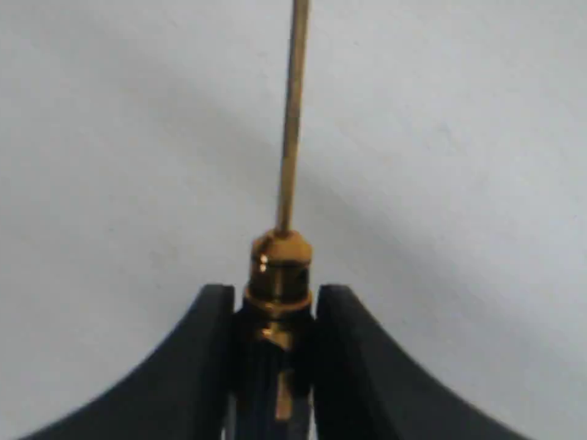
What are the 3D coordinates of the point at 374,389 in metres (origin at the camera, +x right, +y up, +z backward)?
(0.011, -0.023, -0.076)

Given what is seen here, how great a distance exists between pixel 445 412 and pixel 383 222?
0.473ft

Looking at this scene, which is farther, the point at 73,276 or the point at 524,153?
the point at 73,276

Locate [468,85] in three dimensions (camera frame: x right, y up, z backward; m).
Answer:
(0.063, 0.048, -0.200)

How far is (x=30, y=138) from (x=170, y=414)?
0.20 meters

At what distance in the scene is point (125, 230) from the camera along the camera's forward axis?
0.758 ft

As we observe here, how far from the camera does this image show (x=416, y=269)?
21.4cm

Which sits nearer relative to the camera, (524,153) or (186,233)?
(524,153)

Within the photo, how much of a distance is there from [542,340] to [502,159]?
6.9 centimetres

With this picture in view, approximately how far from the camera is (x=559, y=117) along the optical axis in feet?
0.65

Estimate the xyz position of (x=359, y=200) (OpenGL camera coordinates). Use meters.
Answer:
(0.026, 0.007, -0.213)

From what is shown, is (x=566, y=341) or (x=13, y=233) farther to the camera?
(x=13, y=233)

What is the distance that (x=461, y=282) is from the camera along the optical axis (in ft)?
0.70

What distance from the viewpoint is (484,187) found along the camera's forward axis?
8.08 inches

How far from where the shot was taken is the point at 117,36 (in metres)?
0.22

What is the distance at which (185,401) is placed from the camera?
0.07 metres

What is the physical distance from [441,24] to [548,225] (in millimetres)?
82

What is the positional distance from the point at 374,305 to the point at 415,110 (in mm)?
77

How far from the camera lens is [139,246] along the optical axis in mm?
231

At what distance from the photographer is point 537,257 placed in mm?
207
